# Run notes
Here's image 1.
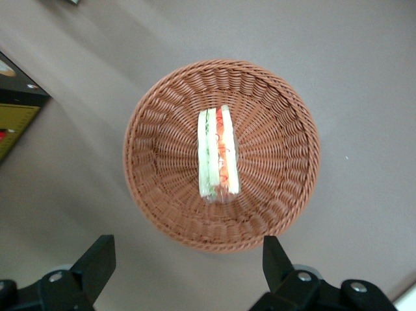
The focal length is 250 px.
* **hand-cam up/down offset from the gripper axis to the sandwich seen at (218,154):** up: 29 millimeters
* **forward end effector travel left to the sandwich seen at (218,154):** 180 millimeters
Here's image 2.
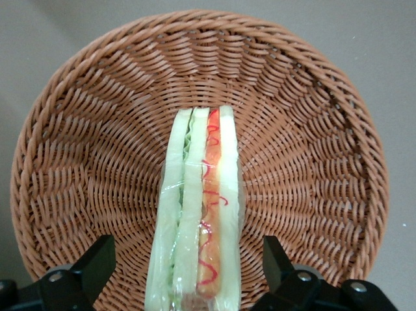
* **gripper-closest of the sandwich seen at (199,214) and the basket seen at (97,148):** the sandwich
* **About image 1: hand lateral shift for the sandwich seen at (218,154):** right: 25 millimeters
